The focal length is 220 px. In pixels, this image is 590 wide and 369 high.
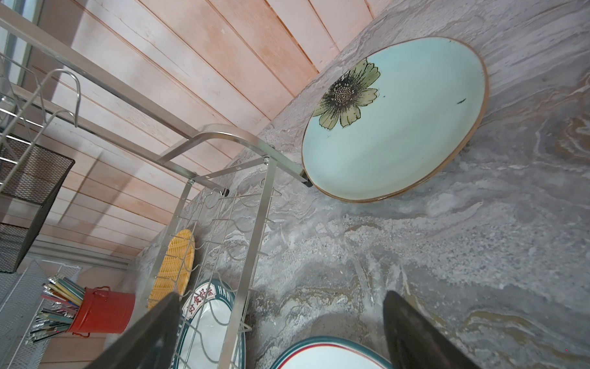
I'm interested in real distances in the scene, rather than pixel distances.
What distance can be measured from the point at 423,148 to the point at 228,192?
36.3 cm

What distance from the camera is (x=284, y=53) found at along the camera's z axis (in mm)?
400

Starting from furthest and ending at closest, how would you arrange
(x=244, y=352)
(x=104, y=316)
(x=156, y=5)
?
(x=104, y=316) > (x=156, y=5) > (x=244, y=352)

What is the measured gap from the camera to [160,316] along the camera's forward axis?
0.071m

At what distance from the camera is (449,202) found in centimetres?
19.6

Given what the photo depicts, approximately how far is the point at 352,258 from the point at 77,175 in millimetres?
666

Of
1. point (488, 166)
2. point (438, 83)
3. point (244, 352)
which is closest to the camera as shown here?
point (488, 166)

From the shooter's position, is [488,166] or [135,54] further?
[135,54]

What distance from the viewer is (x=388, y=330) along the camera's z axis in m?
0.095

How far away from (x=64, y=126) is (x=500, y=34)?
0.709 metres

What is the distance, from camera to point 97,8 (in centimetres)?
30.6

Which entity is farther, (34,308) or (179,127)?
(34,308)

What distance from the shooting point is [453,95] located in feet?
0.716

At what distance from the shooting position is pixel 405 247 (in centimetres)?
20.5

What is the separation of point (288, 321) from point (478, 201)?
0.214 meters

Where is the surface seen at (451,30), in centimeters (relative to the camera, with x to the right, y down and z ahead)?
(18.0, -16.8, 26.3)

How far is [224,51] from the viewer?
379 millimetres

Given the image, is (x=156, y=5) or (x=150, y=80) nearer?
(x=156, y=5)

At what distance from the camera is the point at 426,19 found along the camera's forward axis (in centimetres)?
29.3

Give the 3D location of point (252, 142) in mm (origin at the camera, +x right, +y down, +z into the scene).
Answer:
(-48, -44, 235)

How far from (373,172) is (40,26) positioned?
532 millimetres

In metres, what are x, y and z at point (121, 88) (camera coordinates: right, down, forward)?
(-0.177, -0.092, 0.207)

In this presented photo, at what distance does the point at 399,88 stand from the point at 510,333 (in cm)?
22.9
